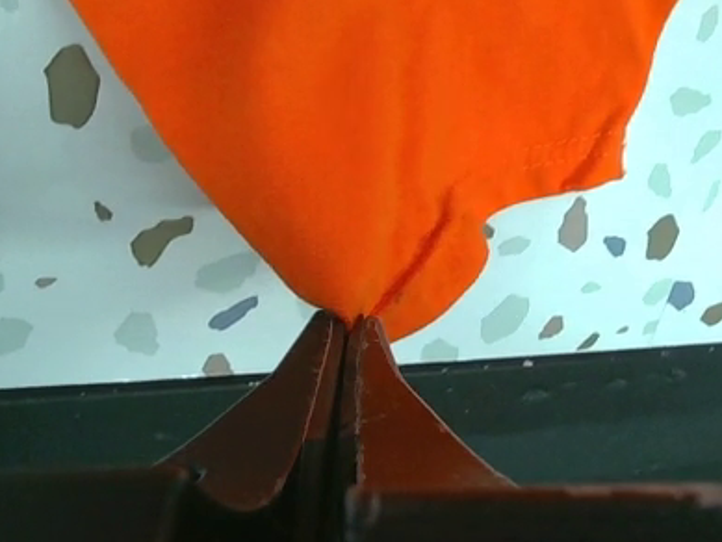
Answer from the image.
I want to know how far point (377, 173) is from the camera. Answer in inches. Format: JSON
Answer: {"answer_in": 7.8}
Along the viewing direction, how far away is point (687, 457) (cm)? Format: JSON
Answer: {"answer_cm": 32.9}
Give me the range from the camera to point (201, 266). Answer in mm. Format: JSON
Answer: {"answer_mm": 209}
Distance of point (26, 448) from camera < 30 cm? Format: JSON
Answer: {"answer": true}
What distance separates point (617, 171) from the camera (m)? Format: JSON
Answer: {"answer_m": 0.228}
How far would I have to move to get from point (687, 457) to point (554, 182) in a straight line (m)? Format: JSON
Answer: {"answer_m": 0.177}
